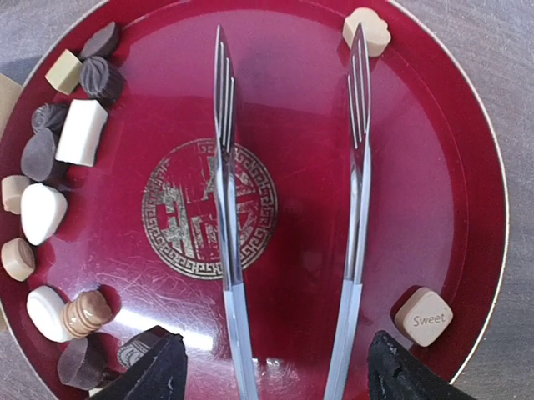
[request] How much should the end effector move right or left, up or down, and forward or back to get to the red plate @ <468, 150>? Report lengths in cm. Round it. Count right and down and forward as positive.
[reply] [11, -6, 6]
